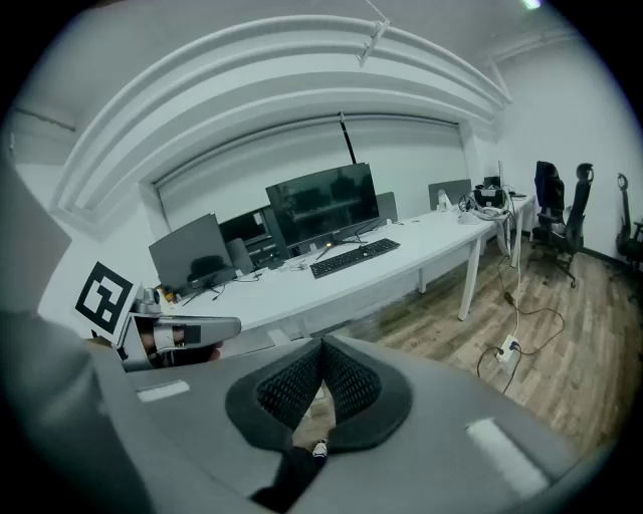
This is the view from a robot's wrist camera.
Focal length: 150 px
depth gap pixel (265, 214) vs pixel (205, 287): 21.0 centimeters
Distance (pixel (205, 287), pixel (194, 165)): 102.2 centimeters
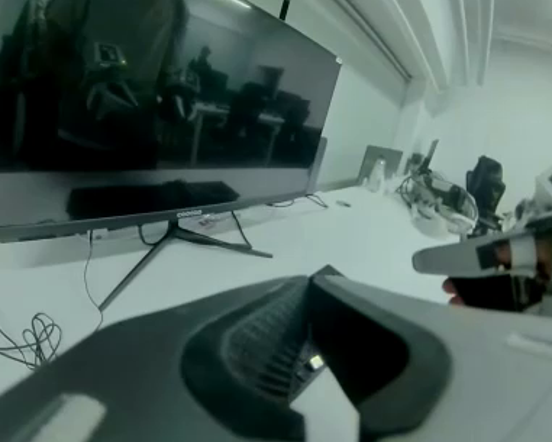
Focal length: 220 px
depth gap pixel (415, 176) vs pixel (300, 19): 37.8 centimeters
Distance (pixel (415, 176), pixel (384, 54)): 110.7 centimeters
